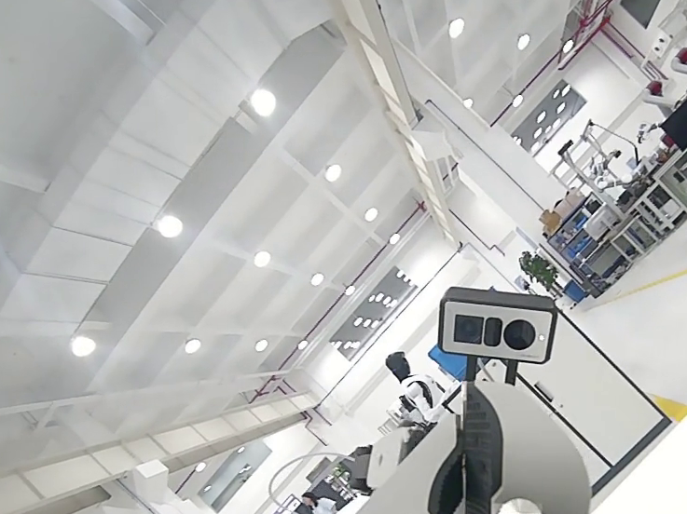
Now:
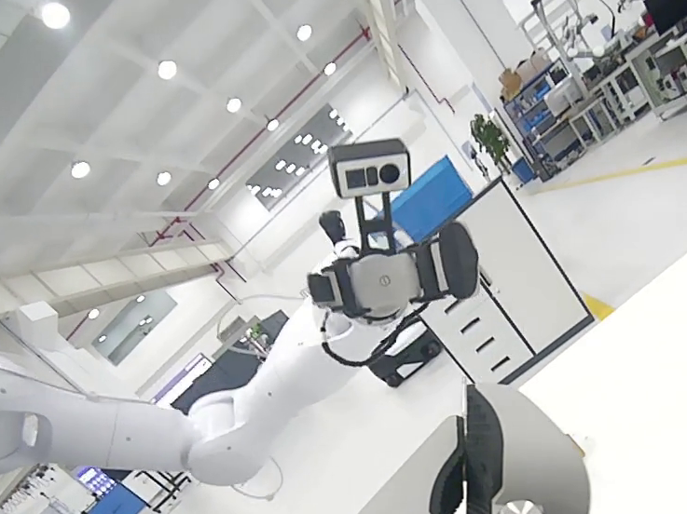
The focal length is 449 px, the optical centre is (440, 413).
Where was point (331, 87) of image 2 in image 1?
[396, 252]
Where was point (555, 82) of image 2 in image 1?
[591, 212]
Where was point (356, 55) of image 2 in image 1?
[415, 224]
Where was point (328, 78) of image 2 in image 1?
[393, 246]
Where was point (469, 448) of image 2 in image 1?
on the gripper
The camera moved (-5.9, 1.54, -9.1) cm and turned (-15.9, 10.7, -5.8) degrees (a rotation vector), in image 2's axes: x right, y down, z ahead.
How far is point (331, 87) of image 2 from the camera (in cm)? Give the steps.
Same point in image 1: (396, 252)
Lens distortion: too large to triangulate
Depth ≈ 574.3 cm
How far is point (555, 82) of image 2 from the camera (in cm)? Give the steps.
Same point in image 1: (591, 212)
Lens distortion: too large to triangulate
Depth ≈ 505.2 cm
